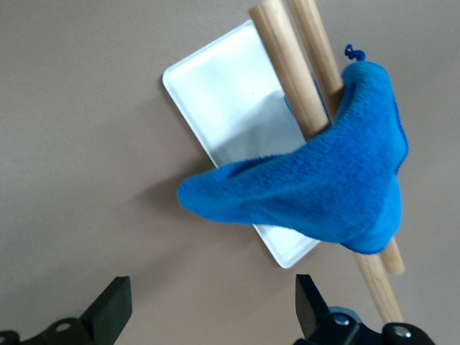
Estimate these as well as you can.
Using the gripper's own axes, the move from the fingertips to the blue towel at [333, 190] is 0.061 m right, 0.057 m up and 0.019 m back.
